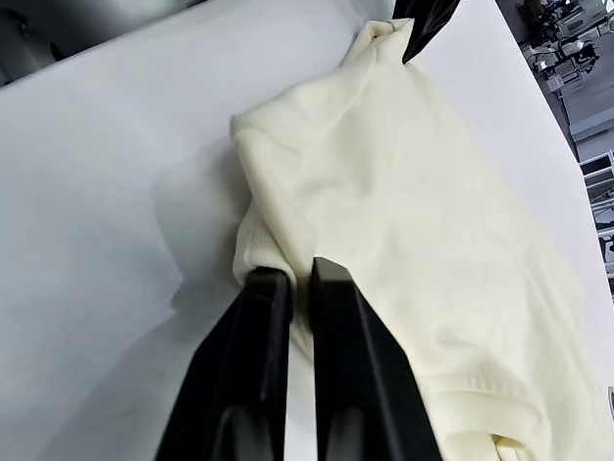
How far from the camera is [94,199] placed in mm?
85

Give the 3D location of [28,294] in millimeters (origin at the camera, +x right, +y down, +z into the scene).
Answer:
(-68, 16, 71)

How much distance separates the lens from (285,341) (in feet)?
0.218

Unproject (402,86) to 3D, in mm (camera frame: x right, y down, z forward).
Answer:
(67, -100, 214)

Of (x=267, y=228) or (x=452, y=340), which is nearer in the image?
(x=267, y=228)

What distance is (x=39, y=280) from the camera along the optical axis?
0.239 ft

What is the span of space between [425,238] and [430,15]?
0.522 feet

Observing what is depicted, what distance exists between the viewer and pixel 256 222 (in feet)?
0.310

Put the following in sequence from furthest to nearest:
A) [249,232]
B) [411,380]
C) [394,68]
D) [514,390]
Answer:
1. [394,68]
2. [514,390]
3. [249,232]
4. [411,380]

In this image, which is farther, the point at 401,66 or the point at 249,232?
the point at 401,66

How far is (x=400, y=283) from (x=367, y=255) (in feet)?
0.082

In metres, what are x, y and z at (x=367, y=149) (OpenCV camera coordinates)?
(0.031, -0.042, 0.157)

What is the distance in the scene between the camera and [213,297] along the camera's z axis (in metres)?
0.094

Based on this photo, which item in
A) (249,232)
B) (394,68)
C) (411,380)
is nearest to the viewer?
(411,380)

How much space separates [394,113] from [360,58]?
3.9cm

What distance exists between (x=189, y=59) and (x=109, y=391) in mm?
116

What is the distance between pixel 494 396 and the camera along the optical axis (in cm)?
15.2

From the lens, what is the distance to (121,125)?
0.314 feet

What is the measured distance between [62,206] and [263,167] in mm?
57

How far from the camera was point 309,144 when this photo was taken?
134 millimetres

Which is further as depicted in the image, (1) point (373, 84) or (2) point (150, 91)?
(1) point (373, 84)

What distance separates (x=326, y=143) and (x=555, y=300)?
0.874ft

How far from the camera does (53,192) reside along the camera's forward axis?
0.080 metres
